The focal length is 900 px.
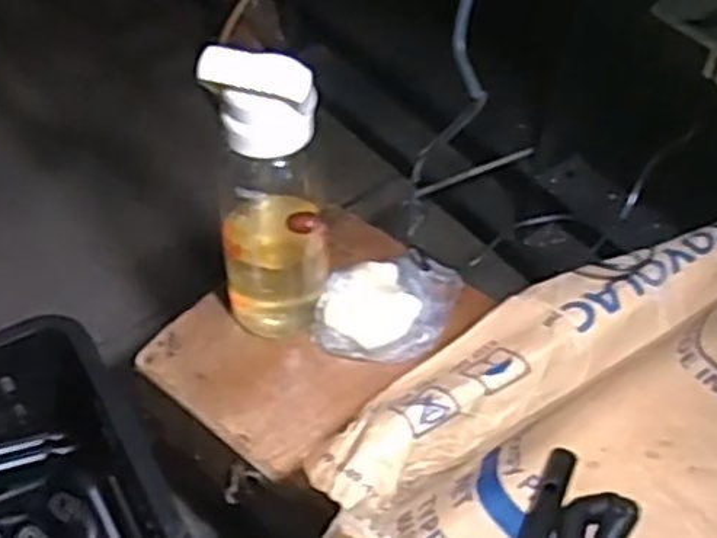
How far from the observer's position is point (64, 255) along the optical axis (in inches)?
45.44

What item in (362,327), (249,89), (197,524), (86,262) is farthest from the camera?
(86,262)

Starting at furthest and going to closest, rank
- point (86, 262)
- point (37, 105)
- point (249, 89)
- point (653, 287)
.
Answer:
point (37, 105) > point (86, 262) > point (653, 287) > point (249, 89)

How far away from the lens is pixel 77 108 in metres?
1.321

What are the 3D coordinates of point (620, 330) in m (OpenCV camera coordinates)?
(0.196, 0.046, 0.686)

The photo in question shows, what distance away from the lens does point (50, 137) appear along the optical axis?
128.6 centimetres

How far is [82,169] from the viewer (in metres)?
1.255

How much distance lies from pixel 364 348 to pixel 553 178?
34.8 centimetres

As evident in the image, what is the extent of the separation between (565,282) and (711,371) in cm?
19.5

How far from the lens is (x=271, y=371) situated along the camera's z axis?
786 mm

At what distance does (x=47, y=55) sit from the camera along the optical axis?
138.5 cm

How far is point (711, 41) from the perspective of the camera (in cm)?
63.9

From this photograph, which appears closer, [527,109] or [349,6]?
[527,109]

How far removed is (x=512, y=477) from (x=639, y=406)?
0.452ft

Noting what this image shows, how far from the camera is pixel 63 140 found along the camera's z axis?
1286mm

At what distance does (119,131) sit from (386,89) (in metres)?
0.394

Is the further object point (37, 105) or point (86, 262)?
point (37, 105)

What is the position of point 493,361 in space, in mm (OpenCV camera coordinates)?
(98, 67, 660)

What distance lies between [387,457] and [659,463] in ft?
0.904

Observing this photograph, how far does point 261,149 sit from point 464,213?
1.738ft

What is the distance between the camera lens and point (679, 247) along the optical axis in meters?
0.730

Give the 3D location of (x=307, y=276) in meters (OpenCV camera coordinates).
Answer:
(-0.044, 0.007, 0.779)

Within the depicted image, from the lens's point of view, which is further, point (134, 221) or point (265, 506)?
point (134, 221)
